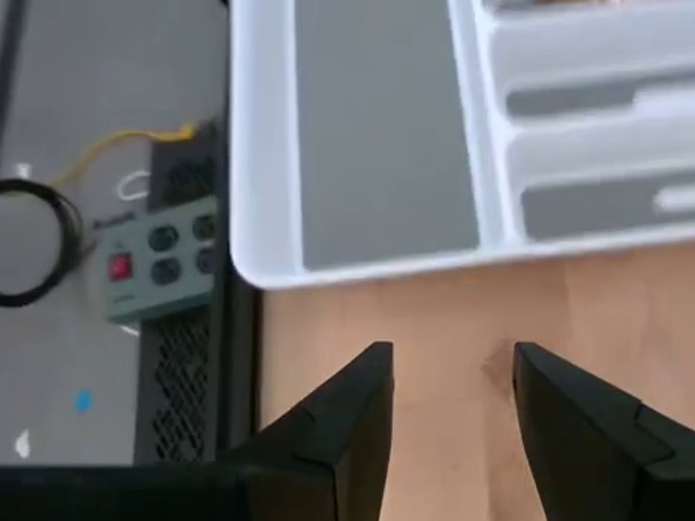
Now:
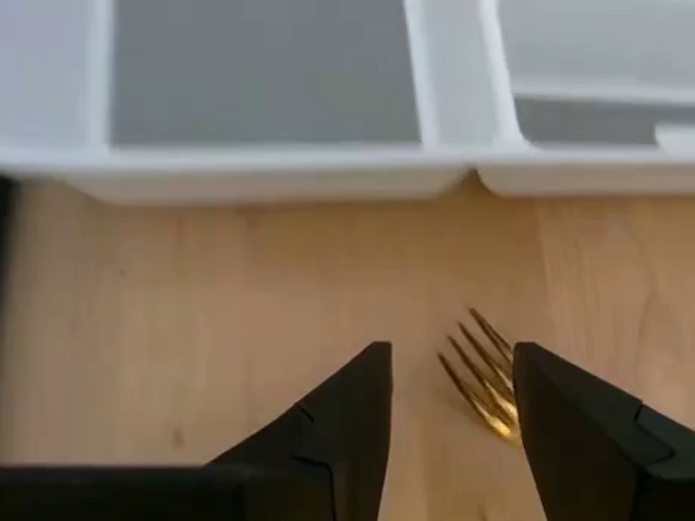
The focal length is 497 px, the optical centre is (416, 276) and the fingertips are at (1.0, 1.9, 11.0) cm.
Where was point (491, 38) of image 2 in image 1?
[499, 176]
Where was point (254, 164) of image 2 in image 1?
[374, 274]
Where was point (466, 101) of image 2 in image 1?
[494, 213]
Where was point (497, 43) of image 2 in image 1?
[503, 182]
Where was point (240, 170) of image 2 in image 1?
[368, 276]
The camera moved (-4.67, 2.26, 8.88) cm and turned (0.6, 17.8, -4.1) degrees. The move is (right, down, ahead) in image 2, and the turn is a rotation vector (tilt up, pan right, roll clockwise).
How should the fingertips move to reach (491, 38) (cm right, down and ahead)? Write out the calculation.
In image 1: (499, 176)
Lens distortion: small
With the camera's turn undone = (499, 176) rotated by (-0.6, -17.8, 4.1) degrees = (350, 183)
Disparity in y = 183 - 38 = 145 px
Pixels from centre = 183 - 276 = -93 px
Depth = (focal length * move down - pixels from centre * move ahead) / disparity = (497 * 2.26 - (-93) * 8.88) / 145 = (1123.22 - (-825.84)) / 145 = 1949.06 / 145 = 13.4 cm
Right of the camera = (x - centre x) * depth / focal length = (491 - 416) * 13.4 / 497 = 2.0 cm
Down from the camera = (y - centre y) * depth / focal length = (38 - 276) * 13.4 / 497 = -6.4 cm
Offset = (right, down, depth) - fingertips = (2.0, -6.4, 13.4) - (1.0, 1.9, 11.0) = (1.0, -8.3, 2.4) cm
Between the fingers? no
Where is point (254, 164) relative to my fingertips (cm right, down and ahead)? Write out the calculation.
In image 1: (374, 274)
Lens distortion: small
With the camera's turn undone = (374, 274) rotated by (-0.6, -17.8, 4.1) degrees = (209, 270)
Disparity in y = 270 - 164 = 106 px
Pixels from centre = 270 - 276 = -6 px
Depth = (focal length * move down - pixels from centre * move ahead) / disparity = (497 * 2.26 - (-6) * 8.88) / 106 = (1123.22 - (-53.28)) / 106 = 1176.5 / 106 = 11.1 cm
Right of the camera = (x - centre x) * depth / focal length = (254 - 416) * 11.1 / 497 = -3.6 cm
Down from the camera = (y - centre y) * depth / focal length = (164 - 276) * 11.1 / 497 = -2.5 cm
Offset = (right, down, depth) - fingertips = (-3.6, -2.5, 11.1) - (1.0, 1.9, 11.0) = (-4.6, -4.4, 0.1) cm
Between the fingers? no
